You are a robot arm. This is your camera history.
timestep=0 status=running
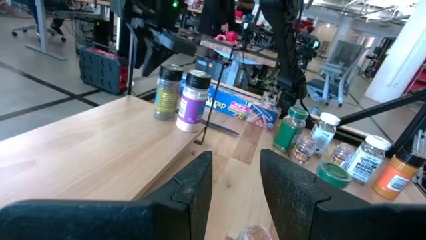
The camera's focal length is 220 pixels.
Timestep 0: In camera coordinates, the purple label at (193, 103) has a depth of 38.6 cm.
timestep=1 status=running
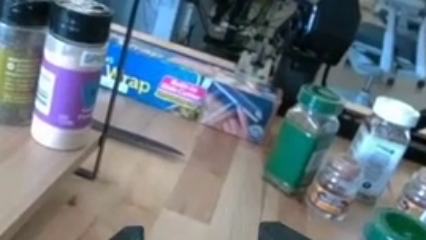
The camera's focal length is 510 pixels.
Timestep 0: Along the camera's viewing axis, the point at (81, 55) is 223.0 cm out.
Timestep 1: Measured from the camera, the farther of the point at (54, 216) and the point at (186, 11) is the point at (186, 11).
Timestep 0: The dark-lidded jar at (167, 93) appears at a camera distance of 41.8 cm.
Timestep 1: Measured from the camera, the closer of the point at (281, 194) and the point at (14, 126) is the point at (14, 126).
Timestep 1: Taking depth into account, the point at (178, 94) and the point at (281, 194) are 18.2 cm apart.
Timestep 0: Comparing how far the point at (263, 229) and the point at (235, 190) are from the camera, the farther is the point at (235, 190).
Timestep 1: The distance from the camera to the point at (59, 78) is 37.7 cm.
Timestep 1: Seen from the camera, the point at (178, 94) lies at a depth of 62.8 cm.
